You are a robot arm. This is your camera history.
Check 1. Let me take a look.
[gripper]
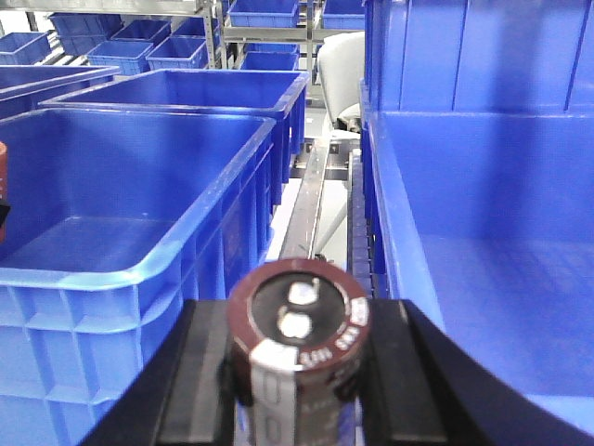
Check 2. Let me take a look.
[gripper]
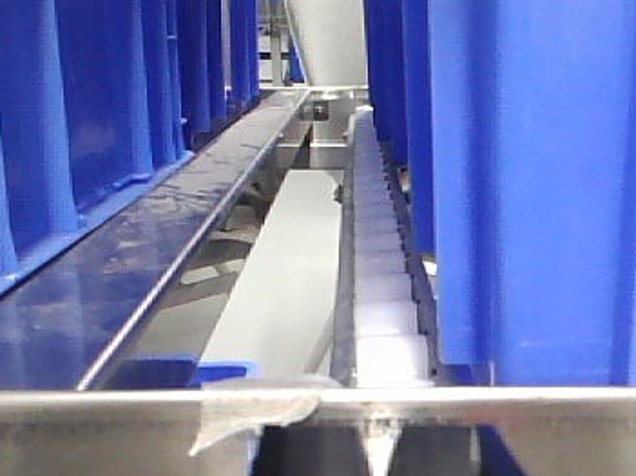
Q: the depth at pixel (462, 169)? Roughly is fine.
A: roughly 23 centimetres
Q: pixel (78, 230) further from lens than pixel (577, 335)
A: yes
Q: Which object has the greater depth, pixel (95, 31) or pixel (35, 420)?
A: pixel (95, 31)
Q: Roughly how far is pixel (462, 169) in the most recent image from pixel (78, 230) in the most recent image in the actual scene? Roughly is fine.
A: roughly 20 centimetres
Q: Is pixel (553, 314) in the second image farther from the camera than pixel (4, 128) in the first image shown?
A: no
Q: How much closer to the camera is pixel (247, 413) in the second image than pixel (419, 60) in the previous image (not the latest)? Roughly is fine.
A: 34 centimetres
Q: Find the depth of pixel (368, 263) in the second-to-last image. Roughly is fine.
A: roughly 57 centimetres
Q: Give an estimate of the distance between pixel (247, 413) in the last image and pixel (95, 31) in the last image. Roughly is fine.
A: roughly 27 centimetres
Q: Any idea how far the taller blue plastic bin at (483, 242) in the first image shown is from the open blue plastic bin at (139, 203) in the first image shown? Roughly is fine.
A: roughly 46 centimetres
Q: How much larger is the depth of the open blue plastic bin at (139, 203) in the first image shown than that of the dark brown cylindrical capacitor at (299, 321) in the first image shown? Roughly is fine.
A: roughly 56 centimetres
